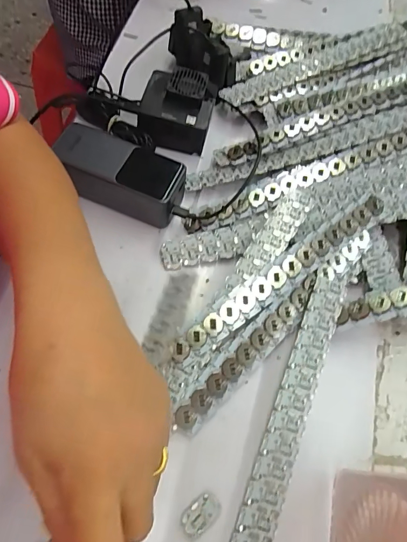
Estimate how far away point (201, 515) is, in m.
0.282
